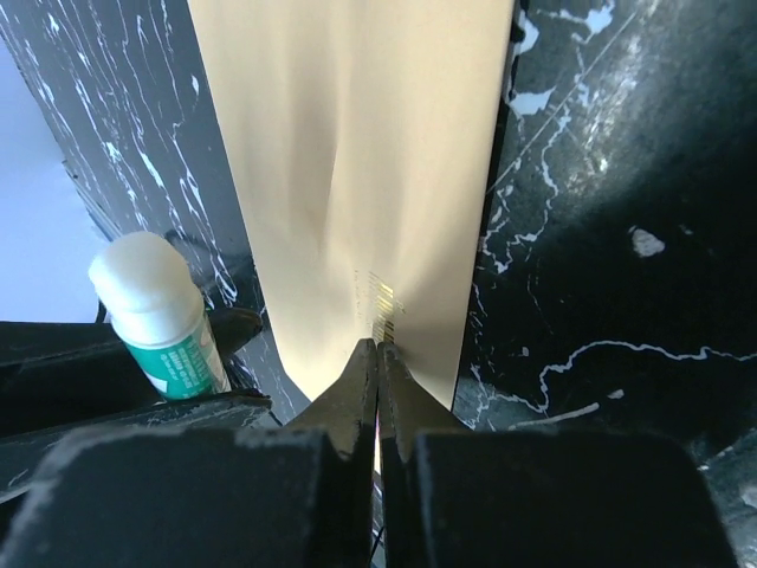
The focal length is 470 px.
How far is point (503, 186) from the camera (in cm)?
8.4
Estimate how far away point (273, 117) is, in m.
0.133
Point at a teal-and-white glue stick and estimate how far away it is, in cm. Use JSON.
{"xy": [140, 277], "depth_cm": 8.7}
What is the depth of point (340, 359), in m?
0.185
